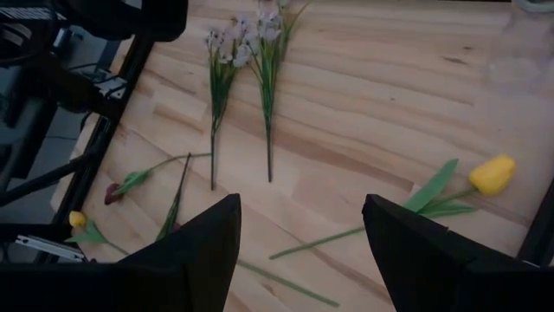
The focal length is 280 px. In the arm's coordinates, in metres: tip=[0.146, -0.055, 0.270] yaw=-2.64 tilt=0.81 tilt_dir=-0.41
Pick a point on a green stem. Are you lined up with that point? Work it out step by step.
Green stem: pixel (305, 290)
Going straight down, the gripper lands at: (413, 222)
Gap right in the image ≈ -0.148 m
Gap up in the image ≈ -0.093 m
Image right, in the arm's axes = (cos(yaw), sin(yaw)) = (cos(-2.64), sin(-2.64)) = (-0.877, -0.481)
Image up, in the arm's axes = (-sin(yaw), cos(yaw)) = (0.481, -0.877)
Move = gap right × image right + gap up × image up = -0.148 × (-0.877, -0.481) + (-0.093) × (0.481, -0.877) = (0.085, 0.153) m
Goal = tip + move = (0.146, -0.055) + (0.085, 0.153) = (0.231, 0.098) m
Length of the move = √(0.085² + 0.153²) = 0.175 m
Lined up (within 0.02 m)? 0.175 ≥ 0.02, so no
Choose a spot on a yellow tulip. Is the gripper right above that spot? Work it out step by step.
Yellow tulip: pixel (491, 176)
Going straight down, the gripper lands at: (413, 222)
Gap right in the image ≈ 0.083 m
Gap up in the image ≈ 0.045 m
Image right, in the arm's axes = (cos(yaw), sin(yaw)) = (cos(-2.64), sin(-2.64)) = (-0.877, -0.481)
Image up, in the arm's axes = (-sin(yaw), cos(yaw)) = (0.481, -0.877)
Move = gap right × image right + gap up × image up = 0.083 × (-0.877, -0.481) + 0.045 × (0.481, -0.877) = (-0.051, -0.079) m
Goal = tip + move = (0.146, -0.055) + (-0.051, -0.079) = (0.095, -0.134) m
Length of the move = √((-0.051)² + (-0.079)²) = 0.094 m
Lined up (within 0.02 m)? 0.094 ≥ 0.02, so no
